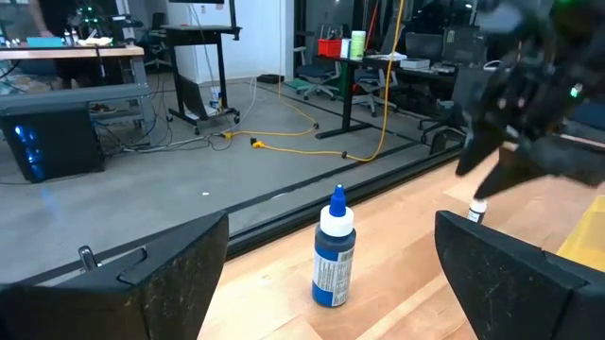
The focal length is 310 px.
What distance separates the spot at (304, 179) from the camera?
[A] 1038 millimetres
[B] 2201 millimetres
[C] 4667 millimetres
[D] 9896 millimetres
B
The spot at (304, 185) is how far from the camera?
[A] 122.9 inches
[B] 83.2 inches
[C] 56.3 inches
B
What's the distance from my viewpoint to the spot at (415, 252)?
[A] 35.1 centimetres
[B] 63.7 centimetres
A
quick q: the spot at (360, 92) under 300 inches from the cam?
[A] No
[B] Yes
B
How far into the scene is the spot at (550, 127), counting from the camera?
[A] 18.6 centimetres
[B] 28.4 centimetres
B
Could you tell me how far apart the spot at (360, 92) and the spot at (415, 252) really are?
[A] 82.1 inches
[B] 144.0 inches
B
